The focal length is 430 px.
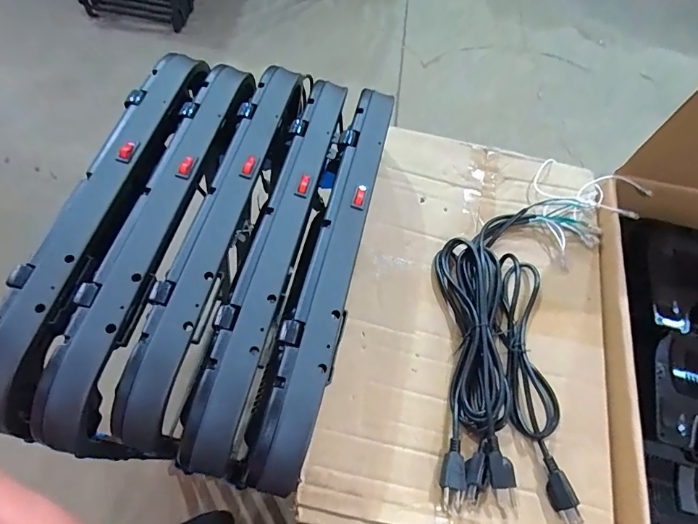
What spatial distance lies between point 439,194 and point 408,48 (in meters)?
1.633

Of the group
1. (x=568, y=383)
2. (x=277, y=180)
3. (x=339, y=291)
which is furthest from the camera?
(x=568, y=383)

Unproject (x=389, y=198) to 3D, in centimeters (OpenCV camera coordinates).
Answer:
(5.7, -9.0, 60.5)

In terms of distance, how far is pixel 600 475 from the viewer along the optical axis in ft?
1.514

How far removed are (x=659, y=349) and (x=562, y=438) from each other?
218 mm

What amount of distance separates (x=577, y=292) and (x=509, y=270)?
0.090 meters

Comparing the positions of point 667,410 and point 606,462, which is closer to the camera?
point 606,462

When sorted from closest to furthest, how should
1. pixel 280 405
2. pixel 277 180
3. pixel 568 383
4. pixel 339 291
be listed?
pixel 280 405, pixel 339 291, pixel 277 180, pixel 568 383

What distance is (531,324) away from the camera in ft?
1.772

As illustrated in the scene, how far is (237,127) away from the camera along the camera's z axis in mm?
480

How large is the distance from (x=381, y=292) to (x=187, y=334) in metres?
0.258

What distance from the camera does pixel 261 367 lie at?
0.381 metres

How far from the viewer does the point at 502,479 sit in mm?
444

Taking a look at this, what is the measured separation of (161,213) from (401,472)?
0.373 m

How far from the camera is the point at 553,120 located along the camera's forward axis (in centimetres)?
202.3

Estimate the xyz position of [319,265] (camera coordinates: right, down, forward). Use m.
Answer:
(-0.028, 0.004, 0.406)

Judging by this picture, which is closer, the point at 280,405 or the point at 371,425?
the point at 280,405

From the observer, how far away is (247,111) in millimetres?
491

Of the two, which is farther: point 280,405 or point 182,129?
point 182,129

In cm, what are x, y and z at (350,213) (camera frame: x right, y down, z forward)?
(0.2, -5.0, 43.7)

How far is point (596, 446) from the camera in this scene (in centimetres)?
47.9

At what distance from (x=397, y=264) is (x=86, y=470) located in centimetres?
117.6

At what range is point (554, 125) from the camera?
202.5 centimetres
